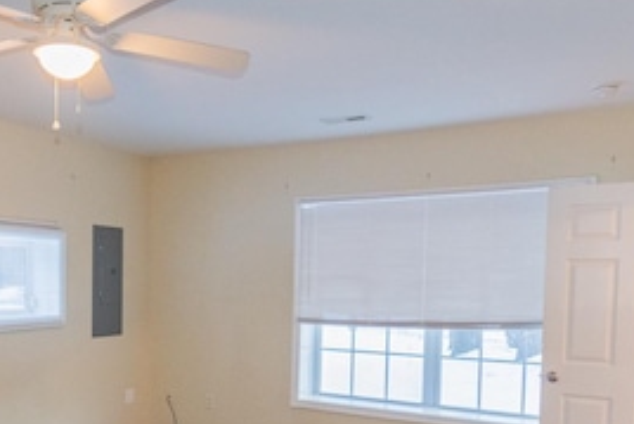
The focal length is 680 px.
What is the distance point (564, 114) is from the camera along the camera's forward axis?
15.1 feet

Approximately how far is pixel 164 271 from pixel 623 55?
3.42m

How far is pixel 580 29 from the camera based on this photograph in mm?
3147

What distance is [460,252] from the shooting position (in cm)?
474

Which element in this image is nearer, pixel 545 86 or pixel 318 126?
pixel 545 86

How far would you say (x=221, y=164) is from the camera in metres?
5.42

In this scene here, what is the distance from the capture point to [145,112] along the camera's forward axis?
4.08 meters

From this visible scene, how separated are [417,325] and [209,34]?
105 inches

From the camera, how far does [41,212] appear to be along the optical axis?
4445mm

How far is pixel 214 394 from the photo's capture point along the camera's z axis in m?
5.28

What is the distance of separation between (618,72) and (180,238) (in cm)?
311

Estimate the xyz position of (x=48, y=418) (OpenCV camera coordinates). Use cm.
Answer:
(-188, 144, 438)

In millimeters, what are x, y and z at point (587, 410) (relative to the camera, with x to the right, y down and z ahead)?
(1484, 1157, 4210)

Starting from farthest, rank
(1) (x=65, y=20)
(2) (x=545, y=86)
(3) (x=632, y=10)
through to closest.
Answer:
(2) (x=545, y=86), (3) (x=632, y=10), (1) (x=65, y=20)

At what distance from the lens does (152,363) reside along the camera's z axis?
18.0 feet

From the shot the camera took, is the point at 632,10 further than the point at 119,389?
No

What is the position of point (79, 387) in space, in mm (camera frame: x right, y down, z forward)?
(-1754, 1292, 4697)

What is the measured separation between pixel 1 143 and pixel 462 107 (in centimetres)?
280

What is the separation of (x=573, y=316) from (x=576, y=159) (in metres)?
0.93

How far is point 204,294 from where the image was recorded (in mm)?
5382

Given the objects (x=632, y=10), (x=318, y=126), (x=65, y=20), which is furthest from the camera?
(x=318, y=126)

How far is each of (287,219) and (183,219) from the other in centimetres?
90
